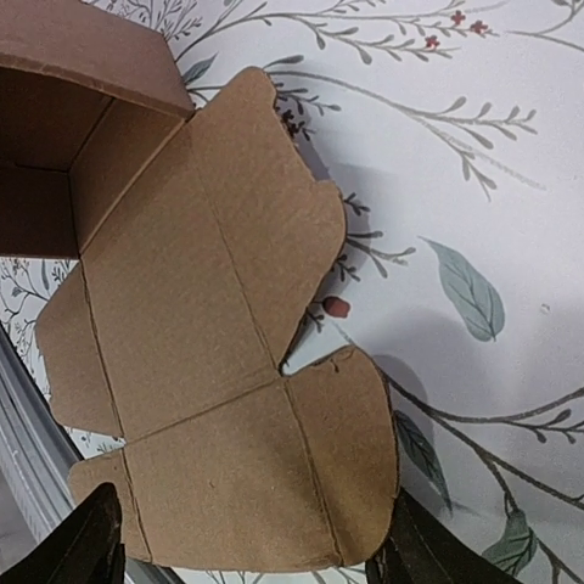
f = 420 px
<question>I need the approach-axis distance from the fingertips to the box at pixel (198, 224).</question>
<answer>7 cm.</answer>
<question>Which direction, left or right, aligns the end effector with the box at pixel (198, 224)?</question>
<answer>Left.</answer>
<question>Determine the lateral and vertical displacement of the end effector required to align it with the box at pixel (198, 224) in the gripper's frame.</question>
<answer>1 cm left and 5 cm up.</answer>
